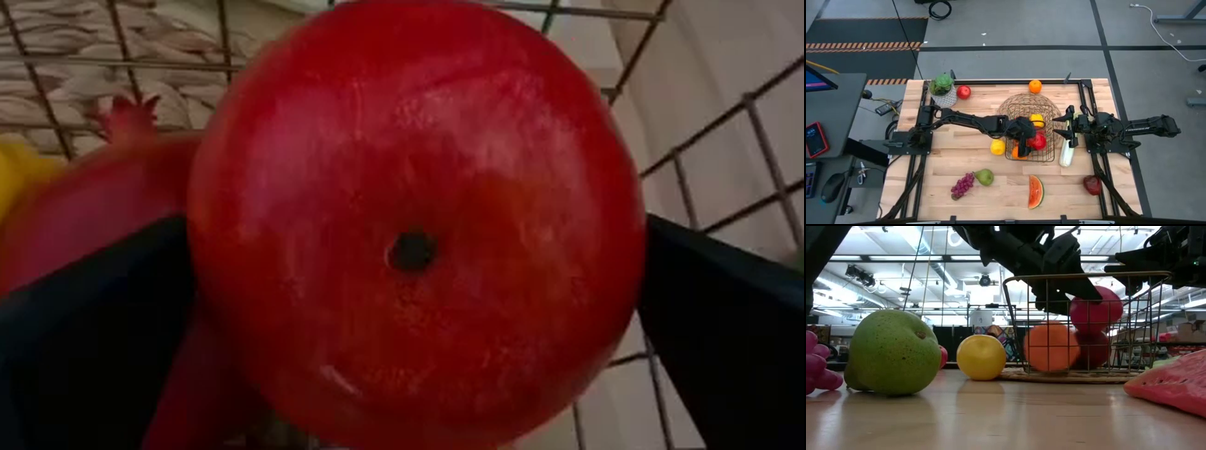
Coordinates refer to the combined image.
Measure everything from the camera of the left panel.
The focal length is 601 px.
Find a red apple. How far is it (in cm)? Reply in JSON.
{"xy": [416, 220], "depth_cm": 7.9}
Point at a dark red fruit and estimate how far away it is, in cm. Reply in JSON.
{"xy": [89, 220], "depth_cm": 13.0}
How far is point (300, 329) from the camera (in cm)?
8.1
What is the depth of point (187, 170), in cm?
13.7
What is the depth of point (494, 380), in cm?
8.0
